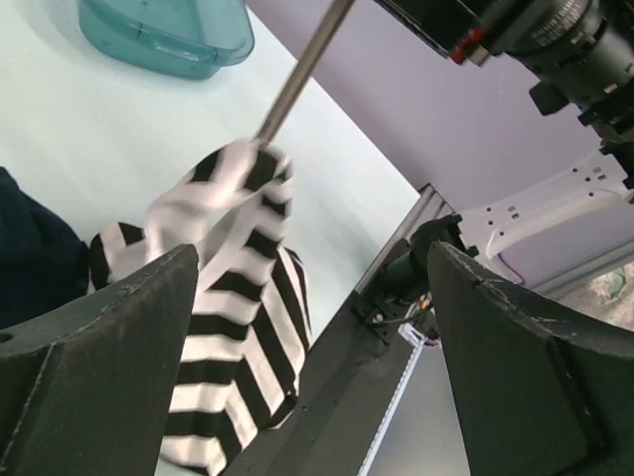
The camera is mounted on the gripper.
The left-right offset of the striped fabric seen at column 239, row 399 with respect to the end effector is 70 mm left.
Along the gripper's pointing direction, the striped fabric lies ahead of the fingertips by 43 mm.
